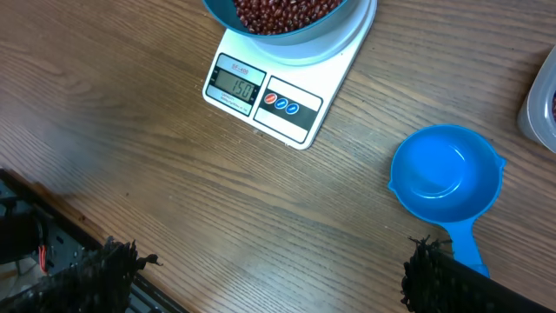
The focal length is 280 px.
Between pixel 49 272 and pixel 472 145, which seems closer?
pixel 472 145

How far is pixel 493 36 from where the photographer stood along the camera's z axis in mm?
278

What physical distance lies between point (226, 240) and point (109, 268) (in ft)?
0.964

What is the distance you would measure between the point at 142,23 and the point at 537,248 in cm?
54.0

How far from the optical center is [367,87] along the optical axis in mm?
313

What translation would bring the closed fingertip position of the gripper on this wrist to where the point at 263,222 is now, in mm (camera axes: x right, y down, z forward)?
(-14, 47, 252)

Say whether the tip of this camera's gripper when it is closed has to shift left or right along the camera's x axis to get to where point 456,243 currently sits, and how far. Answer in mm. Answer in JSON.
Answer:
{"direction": "right", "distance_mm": 158}

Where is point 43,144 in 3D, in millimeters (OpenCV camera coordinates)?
(-385, -18, 462)

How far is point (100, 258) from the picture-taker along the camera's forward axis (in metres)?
0.076

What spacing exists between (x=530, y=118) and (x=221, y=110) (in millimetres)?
308

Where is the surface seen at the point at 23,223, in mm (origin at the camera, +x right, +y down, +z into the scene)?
(-357, 97, 395)

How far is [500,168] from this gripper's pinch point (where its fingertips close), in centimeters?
23.4

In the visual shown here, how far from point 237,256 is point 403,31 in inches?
12.80

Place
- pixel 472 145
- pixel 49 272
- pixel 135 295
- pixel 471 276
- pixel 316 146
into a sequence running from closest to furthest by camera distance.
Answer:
1. pixel 471 276
2. pixel 472 145
3. pixel 316 146
4. pixel 135 295
5. pixel 49 272

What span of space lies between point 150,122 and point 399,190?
33.2 centimetres

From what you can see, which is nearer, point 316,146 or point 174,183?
point 316,146

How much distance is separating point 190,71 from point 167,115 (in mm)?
68

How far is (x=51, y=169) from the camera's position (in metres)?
0.456

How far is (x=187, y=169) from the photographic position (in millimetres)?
380

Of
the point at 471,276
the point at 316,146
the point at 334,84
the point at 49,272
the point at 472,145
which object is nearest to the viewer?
the point at 471,276

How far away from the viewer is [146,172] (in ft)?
1.310

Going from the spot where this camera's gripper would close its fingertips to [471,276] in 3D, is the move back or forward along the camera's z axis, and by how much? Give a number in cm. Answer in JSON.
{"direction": "back", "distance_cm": 2.4}

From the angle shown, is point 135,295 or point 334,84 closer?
point 334,84

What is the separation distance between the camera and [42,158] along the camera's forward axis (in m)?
0.462

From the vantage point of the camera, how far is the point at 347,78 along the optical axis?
0.320 m

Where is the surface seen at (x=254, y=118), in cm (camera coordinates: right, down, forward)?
(-2.5, -4.4, 33.6)

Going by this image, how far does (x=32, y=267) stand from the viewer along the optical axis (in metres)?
0.444
